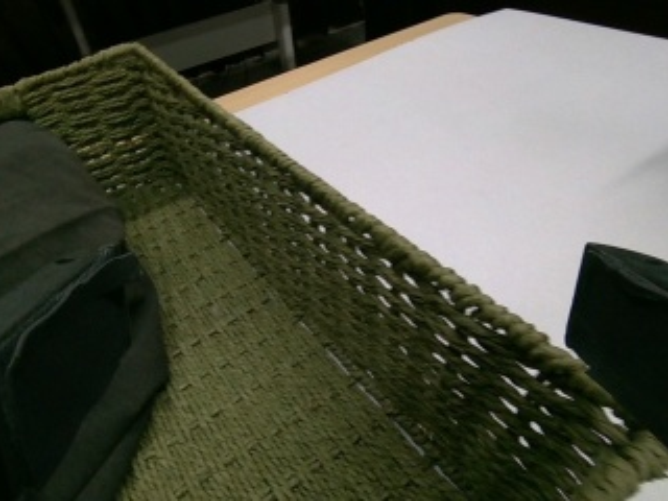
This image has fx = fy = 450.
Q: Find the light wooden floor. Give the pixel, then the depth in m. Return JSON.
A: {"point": null, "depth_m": null}
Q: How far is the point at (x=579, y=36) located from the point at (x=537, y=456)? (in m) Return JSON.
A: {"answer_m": 0.606}
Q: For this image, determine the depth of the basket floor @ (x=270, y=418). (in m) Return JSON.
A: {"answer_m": 0.232}
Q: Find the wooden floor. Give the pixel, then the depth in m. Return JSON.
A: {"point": null, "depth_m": null}
